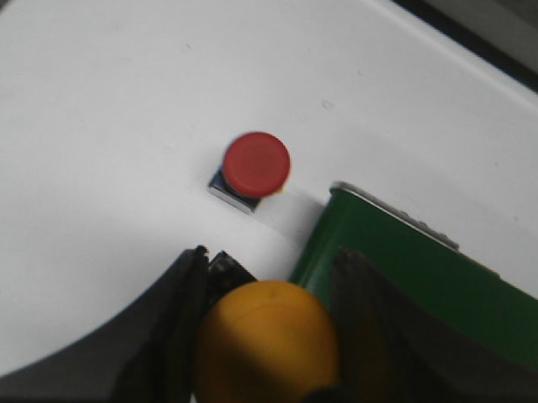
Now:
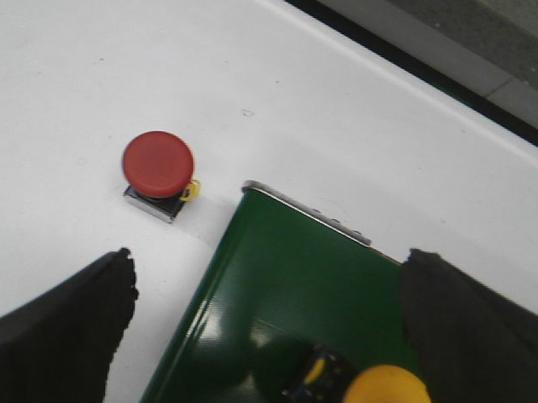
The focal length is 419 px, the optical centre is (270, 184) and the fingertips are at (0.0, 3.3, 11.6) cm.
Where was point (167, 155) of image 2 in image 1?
[267, 157]
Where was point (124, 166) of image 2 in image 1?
[225, 166]
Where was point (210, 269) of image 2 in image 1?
[296, 271]
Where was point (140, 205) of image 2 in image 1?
[221, 196]
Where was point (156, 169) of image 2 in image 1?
[253, 169]
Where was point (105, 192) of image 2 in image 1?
[187, 181]
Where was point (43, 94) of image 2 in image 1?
[130, 82]
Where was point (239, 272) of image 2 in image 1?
[325, 273]
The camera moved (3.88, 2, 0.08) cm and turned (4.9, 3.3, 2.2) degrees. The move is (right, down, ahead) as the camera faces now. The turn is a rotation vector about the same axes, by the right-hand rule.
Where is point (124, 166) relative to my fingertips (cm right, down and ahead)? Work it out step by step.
In image 1: (225, 166)
Lens distortion: small
Without the rotation = (225, 166) rotated by (-4.9, -3.3, -2.2) degrees = (200, 204)
Disparity in x = 200 - 124 = 76 px
Pixels from centre = 200 - 270 = -70 px
Depth = (focal length * move right - pixels from centre * move ahead) / disparity = (419 * 3.88 - (-70) * 0.08) / 76 = (1625.72 - (-5.6)) / 76 = 1631.32 / 76 = 21.5 cm
Right of the camera = (x - centre x) * depth / focal length = (124 - 270) * 21.5 / 419 = -7.5 cm
Down from the camera = (y - centre y) * depth / focal length = (166 - 184) * 21.5 / 419 = -0.9 cm
From the fingertips = (right, down, depth) - fingertips = (-7.5, -0.9, 21.5) - (0.0, 3.3, 11.6) = (-7.5, -4.2, 9.9) cm
Would closing now pinch that exact spot? no
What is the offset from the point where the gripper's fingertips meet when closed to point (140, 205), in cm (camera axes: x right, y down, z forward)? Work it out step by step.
In image 1: (221, 196)
Lens distortion: small
Without the rotation = (221, 196) rotated by (-4.9, -3.3, -2.2) degrees = (197, 235)
Disparity in x = 197 - 140 = 57 px
Pixels from centre = 197 - 270 = -73 px
Depth = (focal length * move right - pixels from centre * move ahead) / disparity = (419 * 3.88 - (-73) * 0.08) / 57 = (1625.72 - (-5.84)) / 57 = 1631.56 / 57 = 28.6 cm
Right of the camera = (x - centre x) * depth / focal length = (140 - 270) * 28.6 / 419 = -8.9 cm
Down from the camera = (y - centre y) * depth / focal length = (205 - 184) * 28.6 / 419 = 1.4 cm
From the fingertips = (right, down, depth) - fingertips = (-8.9, 1.4, 28.6) - (0.0, 3.3, 11.6) = (-8.9, -1.9, 17.0) cm
Would closing now pinch that exact spot? no
